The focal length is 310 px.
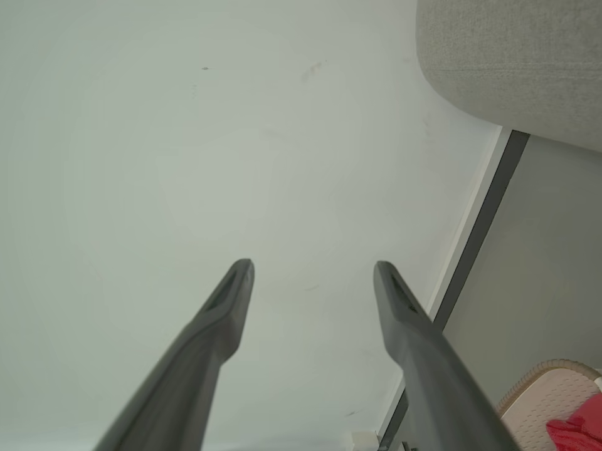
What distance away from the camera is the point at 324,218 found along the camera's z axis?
61.8 centimetres

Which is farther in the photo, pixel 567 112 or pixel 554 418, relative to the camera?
pixel 554 418

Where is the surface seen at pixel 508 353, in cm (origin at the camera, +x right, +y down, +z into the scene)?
(41.5, 25.6, 55.9)

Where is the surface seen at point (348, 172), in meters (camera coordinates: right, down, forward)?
(0.090, -0.100, 0.582)

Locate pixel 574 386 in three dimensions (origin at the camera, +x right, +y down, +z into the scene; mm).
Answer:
(361, 211, 351)

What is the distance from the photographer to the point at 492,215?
64.0 centimetres

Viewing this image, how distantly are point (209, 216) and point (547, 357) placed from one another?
0.662m

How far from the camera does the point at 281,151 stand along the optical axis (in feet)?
1.825

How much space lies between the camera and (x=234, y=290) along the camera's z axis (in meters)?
0.091

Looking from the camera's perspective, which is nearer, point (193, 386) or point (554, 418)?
point (193, 386)

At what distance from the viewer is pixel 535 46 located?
0.191m

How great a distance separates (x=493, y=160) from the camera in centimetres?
58.5

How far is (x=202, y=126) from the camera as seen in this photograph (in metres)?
0.529

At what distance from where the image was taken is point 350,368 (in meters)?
0.816

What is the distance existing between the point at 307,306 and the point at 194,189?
35.9 centimetres

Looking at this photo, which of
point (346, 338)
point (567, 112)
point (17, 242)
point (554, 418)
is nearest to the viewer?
point (567, 112)

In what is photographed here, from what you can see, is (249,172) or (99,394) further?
(99,394)

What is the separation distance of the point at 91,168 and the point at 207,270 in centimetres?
27.3

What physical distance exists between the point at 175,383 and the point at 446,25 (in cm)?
35.1

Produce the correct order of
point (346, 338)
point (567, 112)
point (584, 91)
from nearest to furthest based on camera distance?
point (584, 91)
point (567, 112)
point (346, 338)

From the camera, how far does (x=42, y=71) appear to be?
0.475m

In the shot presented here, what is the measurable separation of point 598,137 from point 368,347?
70.7cm

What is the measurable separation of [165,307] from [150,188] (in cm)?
27.3
